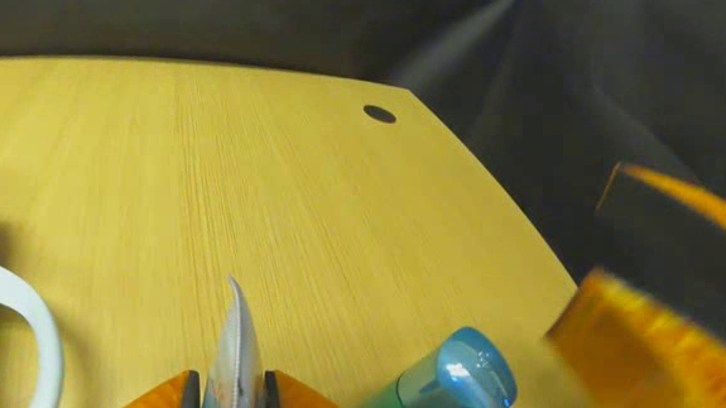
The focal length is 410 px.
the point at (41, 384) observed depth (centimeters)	12.3
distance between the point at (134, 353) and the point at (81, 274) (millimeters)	78
